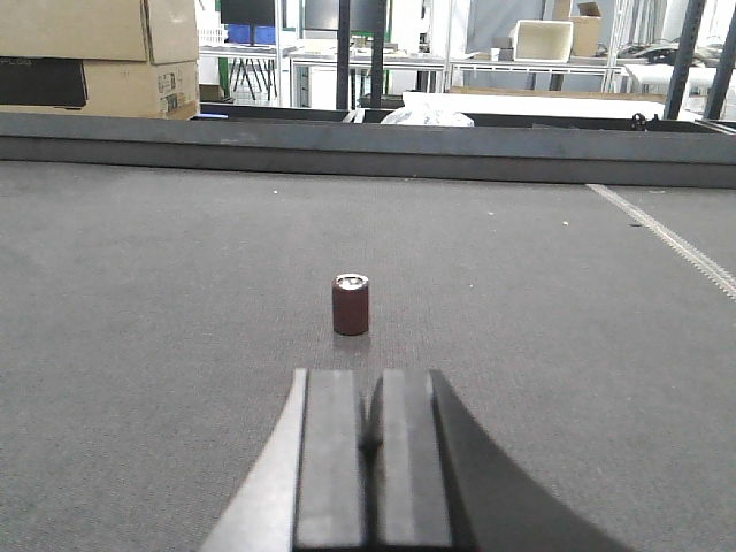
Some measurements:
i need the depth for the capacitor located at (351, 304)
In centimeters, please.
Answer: 45
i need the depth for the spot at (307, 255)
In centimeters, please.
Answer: 61
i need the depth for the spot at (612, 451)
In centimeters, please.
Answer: 34
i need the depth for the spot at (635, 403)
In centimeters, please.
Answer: 39
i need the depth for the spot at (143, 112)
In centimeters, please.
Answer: 96
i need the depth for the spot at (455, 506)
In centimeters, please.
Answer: 8
